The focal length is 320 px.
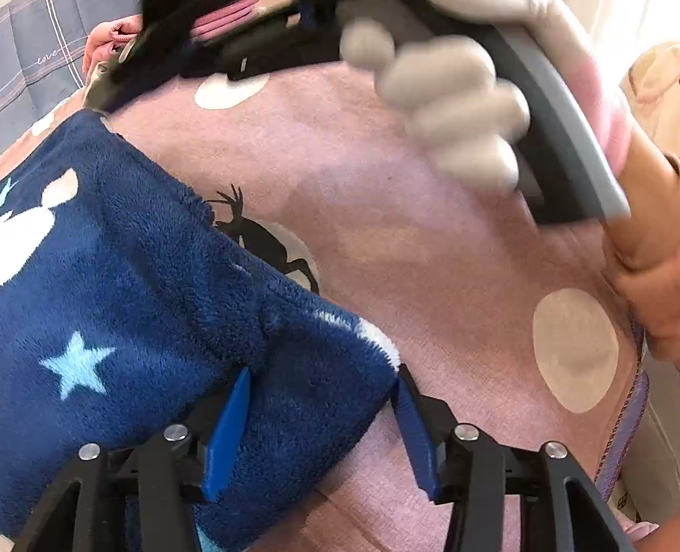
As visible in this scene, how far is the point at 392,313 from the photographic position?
146mm

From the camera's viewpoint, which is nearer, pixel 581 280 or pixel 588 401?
pixel 588 401

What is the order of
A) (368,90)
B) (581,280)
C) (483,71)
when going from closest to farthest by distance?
(483,71)
(581,280)
(368,90)

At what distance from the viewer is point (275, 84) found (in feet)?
0.749

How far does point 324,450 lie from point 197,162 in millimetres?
183

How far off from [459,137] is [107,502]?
140 millimetres

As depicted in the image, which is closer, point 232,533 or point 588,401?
point 232,533

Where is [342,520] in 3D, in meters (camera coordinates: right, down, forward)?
(0.002, 0.095, 0.097)

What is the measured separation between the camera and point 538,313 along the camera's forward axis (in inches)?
5.72

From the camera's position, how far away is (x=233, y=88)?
0.231 meters

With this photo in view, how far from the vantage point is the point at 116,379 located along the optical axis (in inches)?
3.57

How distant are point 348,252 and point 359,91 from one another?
14.8cm

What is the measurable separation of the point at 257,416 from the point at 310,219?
106 mm

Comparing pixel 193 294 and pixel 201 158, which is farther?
pixel 201 158

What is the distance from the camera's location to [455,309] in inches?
5.77

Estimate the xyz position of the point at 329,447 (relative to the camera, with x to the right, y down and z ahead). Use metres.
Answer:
(-0.003, 0.059, 0.099)

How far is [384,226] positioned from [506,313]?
0.261 feet

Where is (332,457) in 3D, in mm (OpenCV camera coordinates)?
(-2, 64, 100)

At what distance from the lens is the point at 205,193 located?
17.3 centimetres

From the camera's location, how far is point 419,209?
175 millimetres

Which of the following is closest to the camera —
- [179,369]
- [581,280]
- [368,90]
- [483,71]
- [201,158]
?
[483,71]

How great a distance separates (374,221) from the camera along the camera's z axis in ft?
0.562

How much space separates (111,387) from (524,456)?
13.8cm
